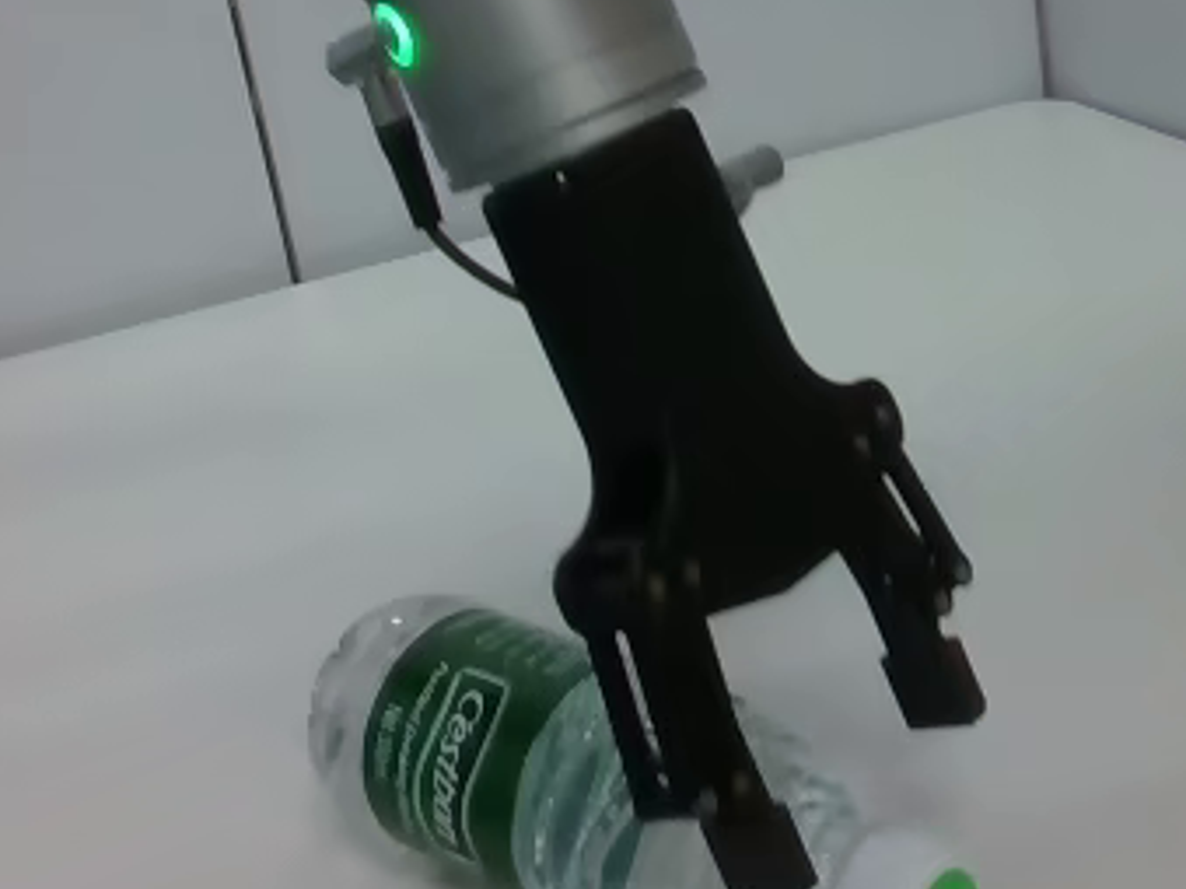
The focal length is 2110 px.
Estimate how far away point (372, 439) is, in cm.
79.2
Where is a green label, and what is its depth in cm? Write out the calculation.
Pixel: (470, 698)
Endpoints: (425, 853), (506, 618)
Size in the image = sqrt((506 - 425)^2 + (853 - 618)^2) = 249 px
Physical size: about 5.6 cm
Depth = focal length * physical size / size in the image = 2110 * 5.6 / 249 = 47.5 cm
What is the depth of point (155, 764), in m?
0.588
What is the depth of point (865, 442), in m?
0.420
